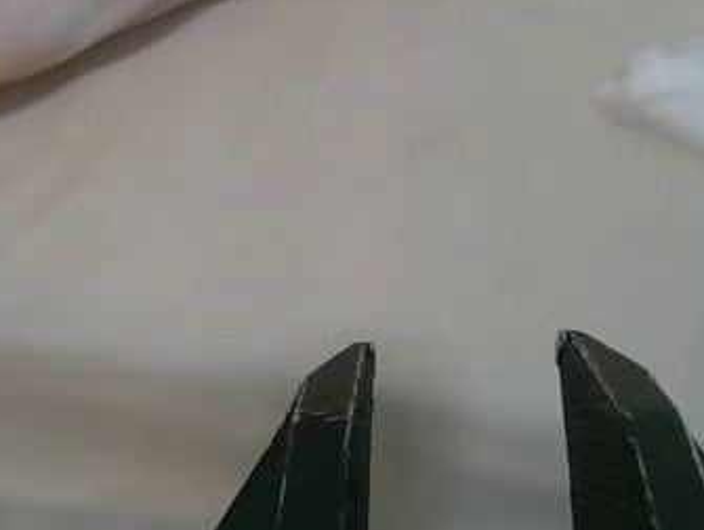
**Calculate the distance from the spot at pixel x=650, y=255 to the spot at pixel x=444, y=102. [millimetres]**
113mm

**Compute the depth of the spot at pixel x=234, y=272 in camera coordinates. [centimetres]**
38.2cm

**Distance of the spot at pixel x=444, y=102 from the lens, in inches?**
15.1in

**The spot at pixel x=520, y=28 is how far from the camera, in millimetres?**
388mm

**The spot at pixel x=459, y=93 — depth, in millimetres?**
385mm

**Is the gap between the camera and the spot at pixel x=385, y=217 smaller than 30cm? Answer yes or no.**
no

